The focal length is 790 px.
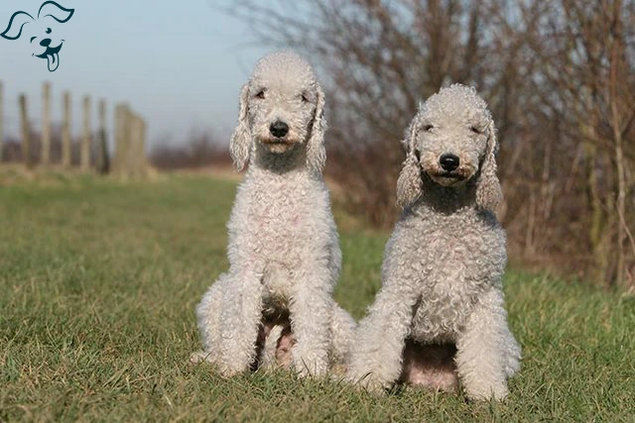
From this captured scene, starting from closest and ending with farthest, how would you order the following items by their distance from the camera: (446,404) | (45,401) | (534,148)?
(45,401) < (446,404) < (534,148)

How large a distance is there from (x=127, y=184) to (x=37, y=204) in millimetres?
11486

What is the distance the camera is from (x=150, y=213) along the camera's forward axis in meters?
17.2

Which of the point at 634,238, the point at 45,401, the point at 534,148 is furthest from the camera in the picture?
the point at 534,148

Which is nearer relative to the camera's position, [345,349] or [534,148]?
[345,349]

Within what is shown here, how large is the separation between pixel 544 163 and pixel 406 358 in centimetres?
597

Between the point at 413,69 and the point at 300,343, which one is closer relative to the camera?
the point at 300,343

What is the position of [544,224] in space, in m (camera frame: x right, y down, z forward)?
(2.85, 0.16, 9.89)

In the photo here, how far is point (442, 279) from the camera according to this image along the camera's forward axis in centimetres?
449

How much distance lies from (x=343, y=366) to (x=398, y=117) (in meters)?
7.49

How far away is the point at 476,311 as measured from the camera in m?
4.57

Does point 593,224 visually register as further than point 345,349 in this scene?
Yes

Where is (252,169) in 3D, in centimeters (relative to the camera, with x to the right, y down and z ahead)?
(-39, -25, 477)

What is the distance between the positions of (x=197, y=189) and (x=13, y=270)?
76.0 feet

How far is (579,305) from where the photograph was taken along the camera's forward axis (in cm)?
650

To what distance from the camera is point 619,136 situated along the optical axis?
25.3ft

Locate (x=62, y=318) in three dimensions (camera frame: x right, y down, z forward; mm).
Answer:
(-1678, 704, 5168)

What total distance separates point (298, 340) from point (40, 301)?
210cm

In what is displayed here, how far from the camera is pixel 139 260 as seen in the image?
870 cm

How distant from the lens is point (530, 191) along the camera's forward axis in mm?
10062

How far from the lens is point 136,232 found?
1249cm

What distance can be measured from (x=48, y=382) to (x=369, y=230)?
10096 mm

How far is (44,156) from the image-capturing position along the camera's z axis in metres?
23.7
